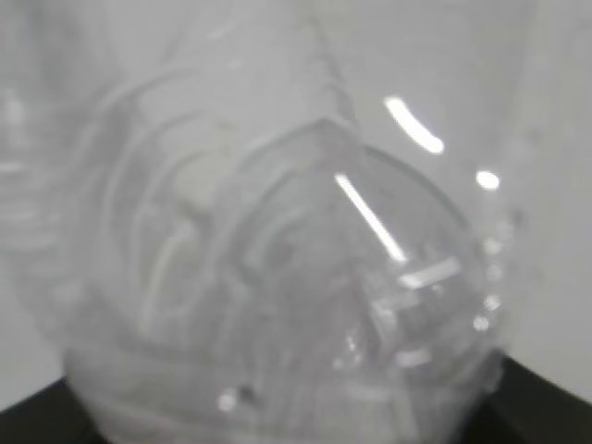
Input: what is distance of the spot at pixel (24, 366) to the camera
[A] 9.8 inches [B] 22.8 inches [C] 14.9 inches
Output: A
